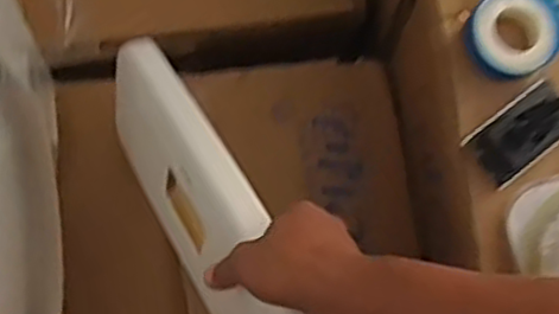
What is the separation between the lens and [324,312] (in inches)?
19.25

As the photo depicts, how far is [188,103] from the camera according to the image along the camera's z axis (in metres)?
0.663

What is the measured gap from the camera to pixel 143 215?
31.07 inches

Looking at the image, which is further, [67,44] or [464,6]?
[67,44]

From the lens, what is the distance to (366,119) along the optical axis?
0.821 meters

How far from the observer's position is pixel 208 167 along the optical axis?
61.7 centimetres

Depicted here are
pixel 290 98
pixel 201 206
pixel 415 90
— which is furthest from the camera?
pixel 290 98

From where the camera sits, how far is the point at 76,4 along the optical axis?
0.840 m

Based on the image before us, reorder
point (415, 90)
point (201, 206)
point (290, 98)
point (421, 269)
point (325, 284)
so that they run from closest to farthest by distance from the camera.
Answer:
point (421, 269), point (325, 284), point (201, 206), point (415, 90), point (290, 98)

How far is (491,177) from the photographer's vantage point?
60.5 centimetres

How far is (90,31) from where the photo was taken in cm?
83.5

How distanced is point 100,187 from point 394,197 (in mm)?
297

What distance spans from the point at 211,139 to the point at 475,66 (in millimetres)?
216

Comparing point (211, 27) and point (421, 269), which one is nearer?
point (421, 269)

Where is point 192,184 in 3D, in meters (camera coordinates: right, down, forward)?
(-0.069, 0.022, 0.634)

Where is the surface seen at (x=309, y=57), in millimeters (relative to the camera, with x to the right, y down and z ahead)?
(31, -105, 838)

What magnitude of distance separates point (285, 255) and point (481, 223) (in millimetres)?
179

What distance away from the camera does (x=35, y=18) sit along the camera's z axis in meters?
0.821

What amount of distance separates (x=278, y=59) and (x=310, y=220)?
0.328 metres

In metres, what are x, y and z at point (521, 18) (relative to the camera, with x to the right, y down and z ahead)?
(0.188, -0.108, 0.620)

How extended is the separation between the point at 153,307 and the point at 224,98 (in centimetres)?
22.2

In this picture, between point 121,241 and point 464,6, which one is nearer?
point 464,6

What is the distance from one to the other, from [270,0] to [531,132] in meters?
0.368
